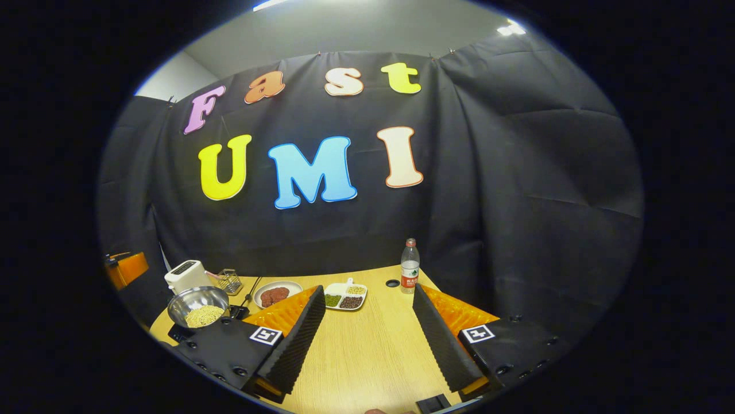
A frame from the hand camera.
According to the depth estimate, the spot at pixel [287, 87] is 25.5 inches from the camera.
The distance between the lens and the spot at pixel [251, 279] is 27.4 inches.
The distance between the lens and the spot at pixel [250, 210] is 27.5 inches.
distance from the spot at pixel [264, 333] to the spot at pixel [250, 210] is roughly 31.6 inches
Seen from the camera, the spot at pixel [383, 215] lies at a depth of 31.0 inches.
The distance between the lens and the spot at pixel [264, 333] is 2.4 inches.
